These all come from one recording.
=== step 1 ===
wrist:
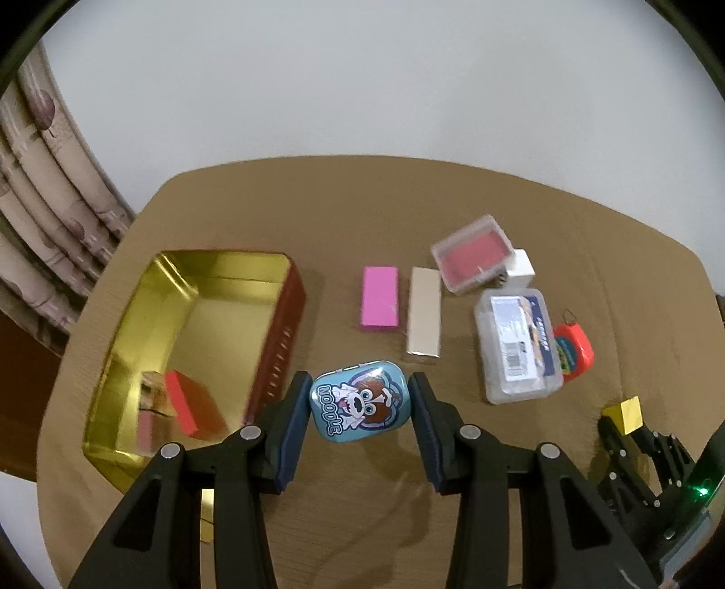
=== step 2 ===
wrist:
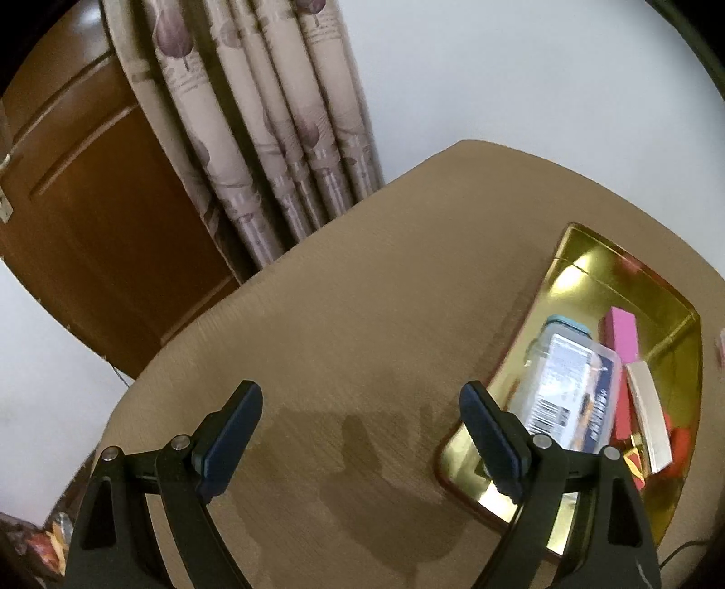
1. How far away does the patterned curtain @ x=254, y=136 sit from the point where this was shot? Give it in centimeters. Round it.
49
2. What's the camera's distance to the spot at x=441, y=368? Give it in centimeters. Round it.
18
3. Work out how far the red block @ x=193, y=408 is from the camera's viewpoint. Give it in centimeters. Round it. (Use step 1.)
19
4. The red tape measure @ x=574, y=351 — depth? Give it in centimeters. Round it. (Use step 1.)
16
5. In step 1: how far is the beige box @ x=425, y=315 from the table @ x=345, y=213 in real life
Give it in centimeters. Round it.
16
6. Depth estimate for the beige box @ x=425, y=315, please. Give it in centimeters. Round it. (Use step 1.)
23
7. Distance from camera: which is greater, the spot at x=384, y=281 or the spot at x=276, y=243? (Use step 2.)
spot at x=276, y=243
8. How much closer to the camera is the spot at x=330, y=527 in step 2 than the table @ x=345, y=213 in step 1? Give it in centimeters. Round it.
19
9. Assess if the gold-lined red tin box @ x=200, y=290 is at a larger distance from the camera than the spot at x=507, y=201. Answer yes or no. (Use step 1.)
No.
